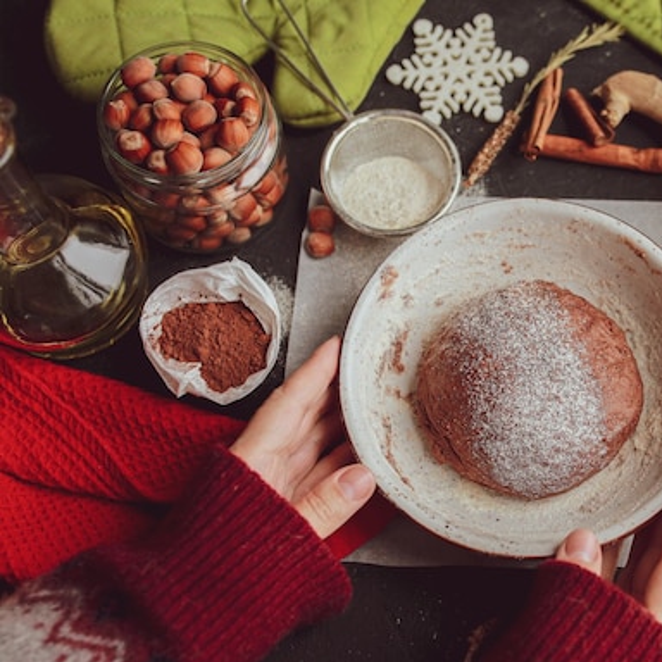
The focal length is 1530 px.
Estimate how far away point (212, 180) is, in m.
0.678
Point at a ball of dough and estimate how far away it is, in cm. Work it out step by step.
Location: (528, 390)
Endpoints: (416, 399), (640, 381)
Apparent size = √((640 - 416)² + (399 - 381)²) = 225 px
True size ≈ 9.9 cm
Distance from the camera = focal length × true size / apparent size = 1530 × 9.9 / 225 = 67.3 cm
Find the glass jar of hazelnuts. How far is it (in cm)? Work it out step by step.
Location: (193, 145)
Endpoints: (149, 49), (238, 245)
Apparent size = √((238 - 149)² + (245 - 49)²) = 215 px
True size ≈ 9.7 cm
Distance from the camera = focal length × true size / apparent size = 1530 × 9.7 / 215 = 69.0 cm
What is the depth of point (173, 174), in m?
0.675
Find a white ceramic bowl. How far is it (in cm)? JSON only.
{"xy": [499, 264], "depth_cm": 71.5}
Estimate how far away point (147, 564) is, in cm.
62.2
